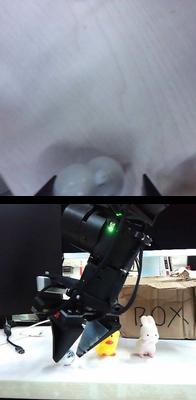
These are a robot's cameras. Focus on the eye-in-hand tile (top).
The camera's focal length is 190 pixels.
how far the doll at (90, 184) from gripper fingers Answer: Distance is 0.9 centimeters.
